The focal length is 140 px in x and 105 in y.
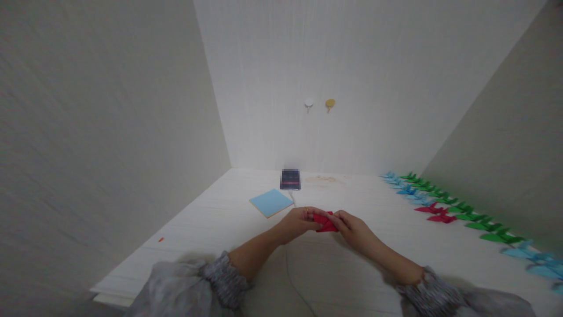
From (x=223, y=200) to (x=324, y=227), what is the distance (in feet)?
1.037

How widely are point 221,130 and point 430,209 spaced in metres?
0.798

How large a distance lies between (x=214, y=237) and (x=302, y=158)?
444 mm

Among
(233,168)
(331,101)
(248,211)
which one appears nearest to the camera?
(248,211)

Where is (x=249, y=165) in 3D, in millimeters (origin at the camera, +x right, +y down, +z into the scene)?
(-159, 50, 659)

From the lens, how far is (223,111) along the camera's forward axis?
20.87 inches

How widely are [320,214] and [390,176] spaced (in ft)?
1.546

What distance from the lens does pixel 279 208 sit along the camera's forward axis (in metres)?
0.404

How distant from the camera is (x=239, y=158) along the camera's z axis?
25.52 inches

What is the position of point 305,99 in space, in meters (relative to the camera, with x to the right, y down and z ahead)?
(0.080, -0.261, 0.469)

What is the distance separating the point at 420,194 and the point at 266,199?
1.709 feet

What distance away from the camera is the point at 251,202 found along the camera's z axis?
0.433 m

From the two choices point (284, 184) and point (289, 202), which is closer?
point (289, 202)

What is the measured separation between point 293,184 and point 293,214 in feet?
0.812

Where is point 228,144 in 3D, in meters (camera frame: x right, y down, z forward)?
(-0.240, -0.074, 0.612)

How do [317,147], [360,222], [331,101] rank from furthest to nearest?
[317,147] → [331,101] → [360,222]

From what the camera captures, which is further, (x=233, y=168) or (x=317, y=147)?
(x=233, y=168)

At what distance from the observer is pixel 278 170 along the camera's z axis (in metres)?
0.638

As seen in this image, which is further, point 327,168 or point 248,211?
point 327,168

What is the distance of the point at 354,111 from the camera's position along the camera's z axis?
479mm

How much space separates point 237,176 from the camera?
587 mm

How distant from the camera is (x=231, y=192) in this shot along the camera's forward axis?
48.2cm

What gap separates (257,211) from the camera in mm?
395
